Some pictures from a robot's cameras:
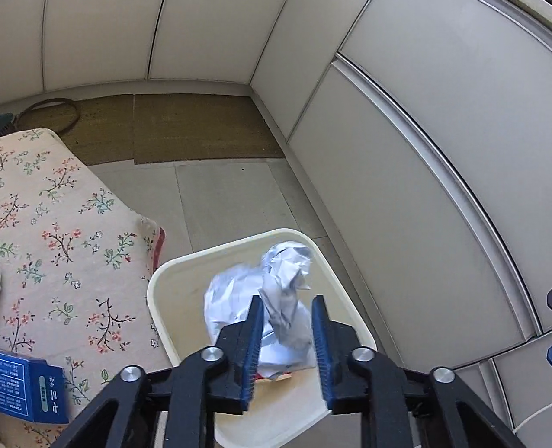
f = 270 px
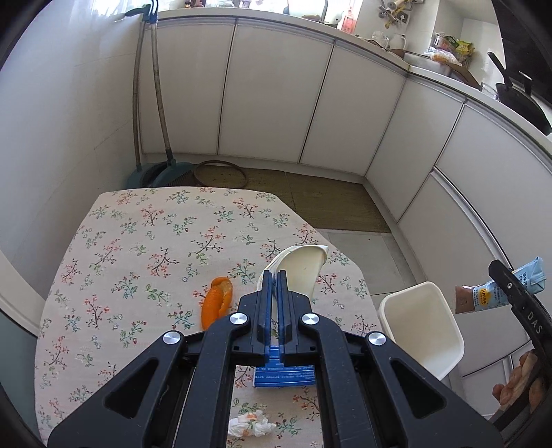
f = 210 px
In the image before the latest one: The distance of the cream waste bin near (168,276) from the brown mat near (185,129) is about 67 centimeters.
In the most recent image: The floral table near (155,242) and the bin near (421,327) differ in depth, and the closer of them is the floral table.
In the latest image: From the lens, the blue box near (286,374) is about 21 centimeters away.
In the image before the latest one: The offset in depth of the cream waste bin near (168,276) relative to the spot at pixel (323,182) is -40 centimeters.
